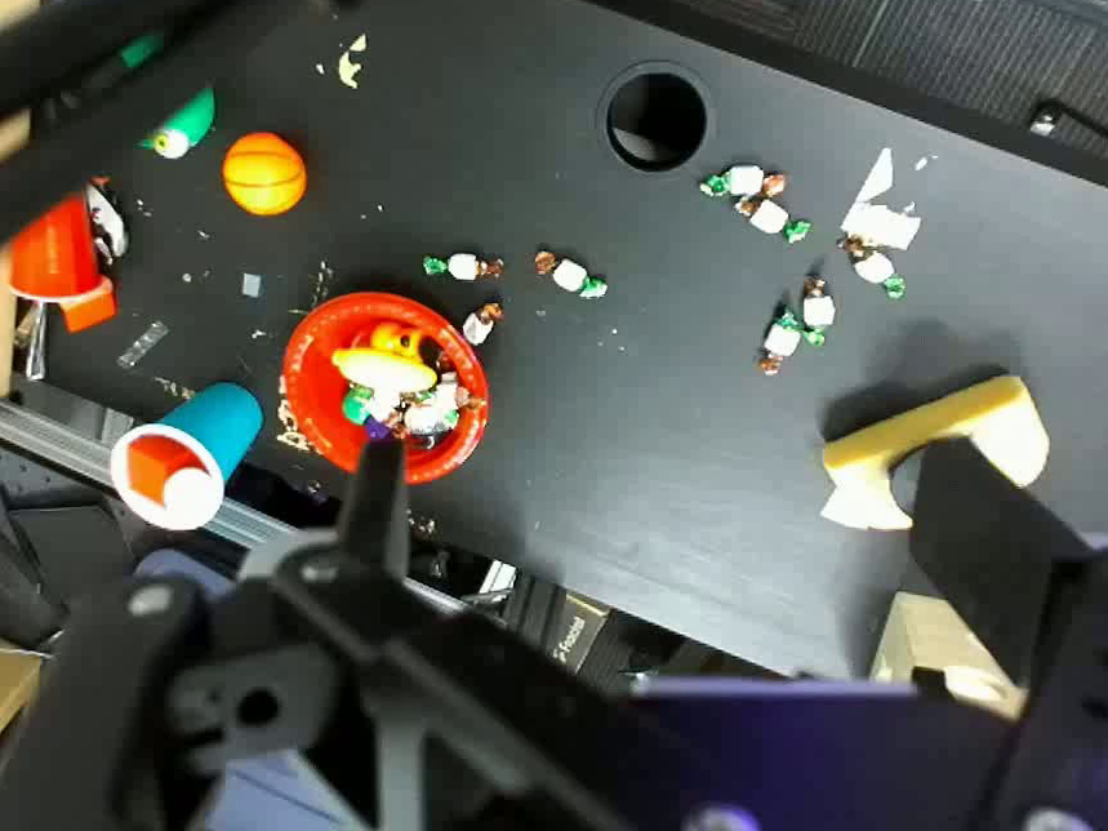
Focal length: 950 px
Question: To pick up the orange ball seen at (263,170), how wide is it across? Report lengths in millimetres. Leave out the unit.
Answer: 65

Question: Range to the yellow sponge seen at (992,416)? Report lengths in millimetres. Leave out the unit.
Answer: 693

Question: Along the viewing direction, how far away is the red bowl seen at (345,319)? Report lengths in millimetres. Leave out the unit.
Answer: 769

